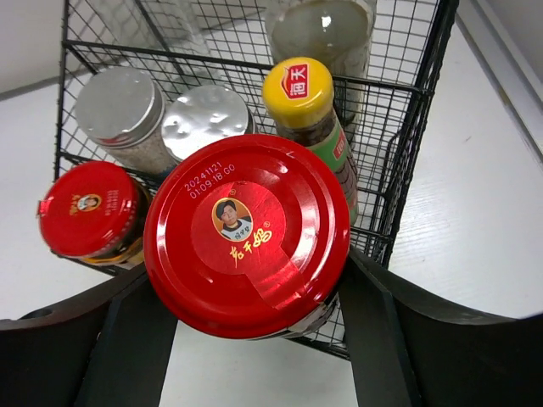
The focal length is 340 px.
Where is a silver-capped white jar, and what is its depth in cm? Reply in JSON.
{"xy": [121, 105], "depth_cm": 21.5}
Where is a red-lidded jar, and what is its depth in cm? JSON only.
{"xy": [246, 236], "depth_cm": 9.7}
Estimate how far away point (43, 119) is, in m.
0.49
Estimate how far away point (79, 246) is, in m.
0.20
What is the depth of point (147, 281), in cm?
10.1
